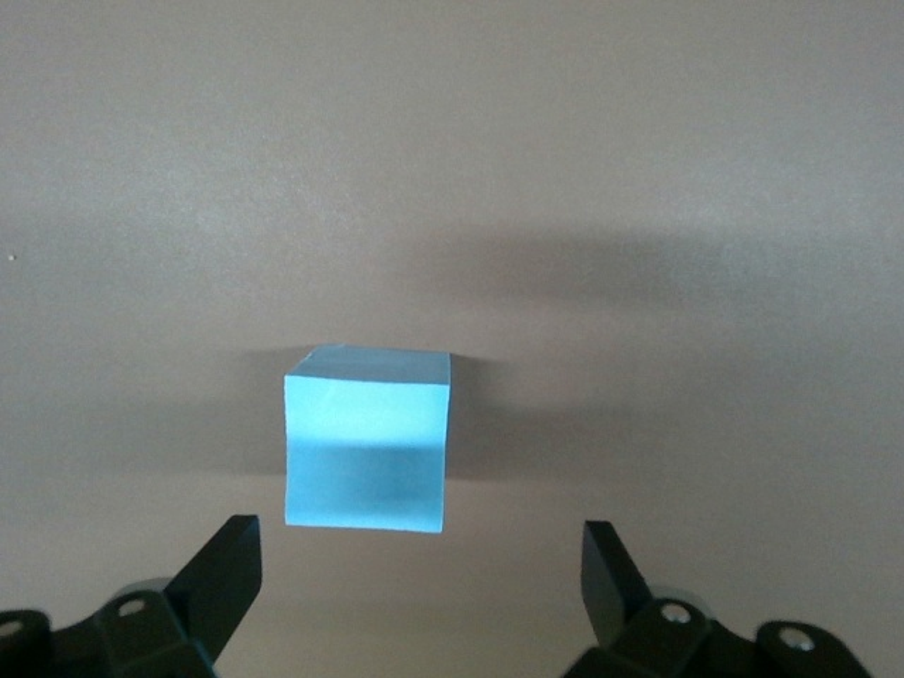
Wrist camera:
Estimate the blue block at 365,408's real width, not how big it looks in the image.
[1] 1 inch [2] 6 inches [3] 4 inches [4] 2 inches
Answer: 4
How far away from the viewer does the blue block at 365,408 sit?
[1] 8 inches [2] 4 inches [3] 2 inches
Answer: 1
